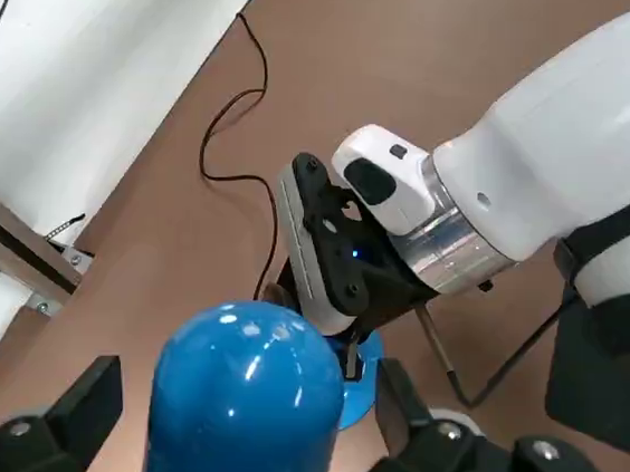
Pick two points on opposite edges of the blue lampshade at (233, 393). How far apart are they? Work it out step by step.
Physical size ≈ 5.9 cm
Opposite edges: (152, 393), (343, 393)
Size in the image = 343 − 152 = 191 px
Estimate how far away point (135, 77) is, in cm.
62.8
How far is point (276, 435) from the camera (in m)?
0.12
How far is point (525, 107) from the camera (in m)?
0.22
